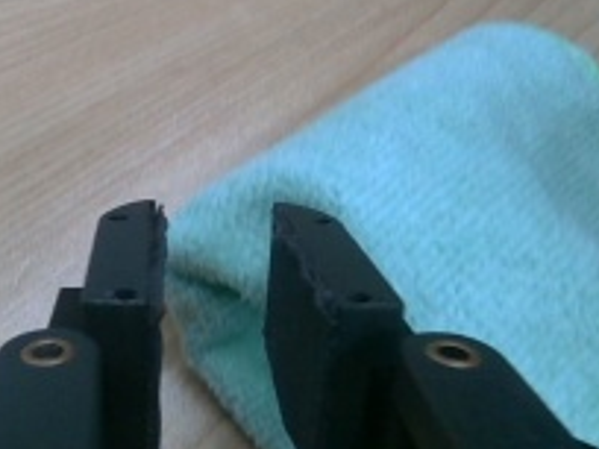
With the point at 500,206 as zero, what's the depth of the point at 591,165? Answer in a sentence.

How much farther the point at 591,165 is than the point at 500,206 from the camera: 2.4cm.

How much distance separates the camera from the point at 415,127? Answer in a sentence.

Relative to the camera, the point at 415,127 sits at a depth of 13.7cm.

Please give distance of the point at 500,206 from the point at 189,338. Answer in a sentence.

The real-world distance between the point at 500,206 and the point at 189,338 is approximately 6.7cm.

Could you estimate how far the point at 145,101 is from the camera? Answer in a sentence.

The point at 145,101 appears at a camera distance of 16.7cm.

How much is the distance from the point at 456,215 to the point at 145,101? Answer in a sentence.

Between the point at 456,215 and the point at 145,101, the distance is 8.6cm.

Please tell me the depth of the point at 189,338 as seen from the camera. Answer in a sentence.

The distance between the lens and the point at 189,338 is 11.8cm.

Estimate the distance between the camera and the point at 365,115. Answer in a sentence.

Along the camera's viewing axis, the point at 365,115 is 13.2cm out.

